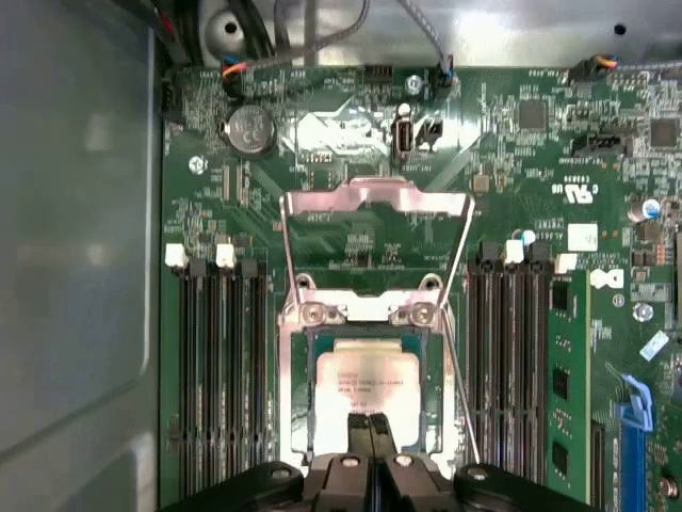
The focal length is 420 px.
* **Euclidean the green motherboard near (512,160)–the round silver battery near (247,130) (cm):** 11.6
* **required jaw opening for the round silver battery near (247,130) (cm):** 2.2
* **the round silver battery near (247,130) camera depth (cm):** 18.0
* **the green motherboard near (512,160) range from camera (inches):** 7.3
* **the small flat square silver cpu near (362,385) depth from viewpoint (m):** 0.176
